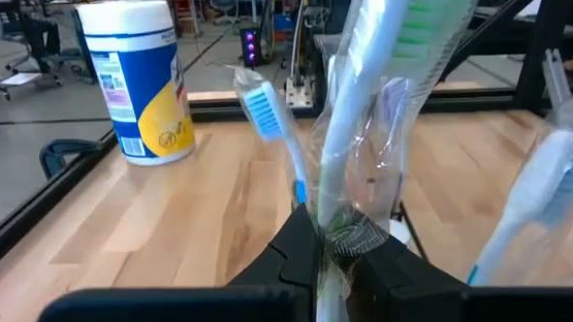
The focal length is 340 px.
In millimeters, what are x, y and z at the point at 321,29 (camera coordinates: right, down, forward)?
(56, -207, 524)

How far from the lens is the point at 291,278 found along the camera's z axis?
0.203ft

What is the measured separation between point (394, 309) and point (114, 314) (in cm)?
4.3

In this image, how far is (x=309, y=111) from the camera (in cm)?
56.9

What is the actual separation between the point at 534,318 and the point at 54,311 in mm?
52

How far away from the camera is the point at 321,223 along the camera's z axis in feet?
0.289

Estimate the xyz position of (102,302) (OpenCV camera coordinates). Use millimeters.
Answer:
(-20, 15, 36)

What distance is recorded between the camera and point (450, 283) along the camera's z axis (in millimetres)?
59

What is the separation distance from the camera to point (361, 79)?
0.081 metres

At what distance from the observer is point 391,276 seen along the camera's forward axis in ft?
0.204

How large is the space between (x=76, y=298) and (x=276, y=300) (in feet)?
0.070

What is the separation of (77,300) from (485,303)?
0.143 ft

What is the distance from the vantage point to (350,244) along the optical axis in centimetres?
8.1

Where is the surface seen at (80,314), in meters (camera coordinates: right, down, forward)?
(-0.022, 0.017, 0.037)

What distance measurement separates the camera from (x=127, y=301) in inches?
1.42

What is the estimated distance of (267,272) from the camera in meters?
0.064
